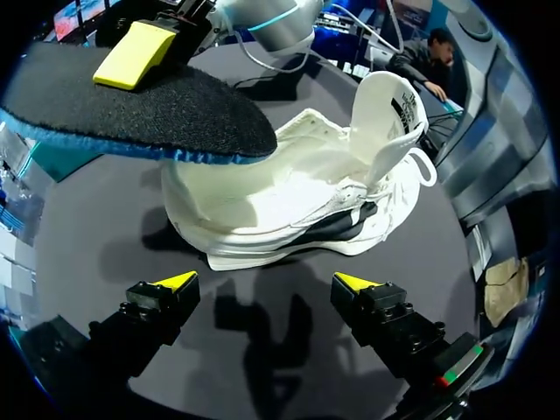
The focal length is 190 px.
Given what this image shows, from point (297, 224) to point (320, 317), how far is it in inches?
4.74

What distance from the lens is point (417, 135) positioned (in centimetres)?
6.6

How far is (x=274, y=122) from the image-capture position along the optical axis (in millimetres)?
292

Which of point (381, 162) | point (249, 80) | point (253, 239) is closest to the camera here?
point (381, 162)

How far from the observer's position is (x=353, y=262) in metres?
0.194

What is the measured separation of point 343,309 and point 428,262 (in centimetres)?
21.1

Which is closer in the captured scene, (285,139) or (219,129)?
(219,129)

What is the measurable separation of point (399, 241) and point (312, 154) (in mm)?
166

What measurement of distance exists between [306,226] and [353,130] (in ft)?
0.301

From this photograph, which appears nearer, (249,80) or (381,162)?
(381,162)

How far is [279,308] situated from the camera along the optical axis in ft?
0.562

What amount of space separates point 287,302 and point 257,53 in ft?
2.374

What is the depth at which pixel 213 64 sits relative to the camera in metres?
0.436

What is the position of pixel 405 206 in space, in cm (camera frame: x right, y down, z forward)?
(14.9, -0.4, 17.2)

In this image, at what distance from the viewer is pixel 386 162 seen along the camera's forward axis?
9.2 centimetres

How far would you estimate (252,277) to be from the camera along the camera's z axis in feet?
0.605

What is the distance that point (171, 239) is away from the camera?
7.78 inches

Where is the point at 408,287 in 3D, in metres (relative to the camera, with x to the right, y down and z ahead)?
(0.173, 0.101, 0.178)

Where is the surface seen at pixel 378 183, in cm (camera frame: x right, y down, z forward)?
(7.9, -2.0, 12.4)

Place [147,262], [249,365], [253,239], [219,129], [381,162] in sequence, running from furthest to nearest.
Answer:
[147,262], [249,365], [253,239], [381,162], [219,129]

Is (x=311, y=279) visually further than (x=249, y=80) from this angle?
No

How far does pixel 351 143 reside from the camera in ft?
0.503

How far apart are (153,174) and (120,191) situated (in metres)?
0.071
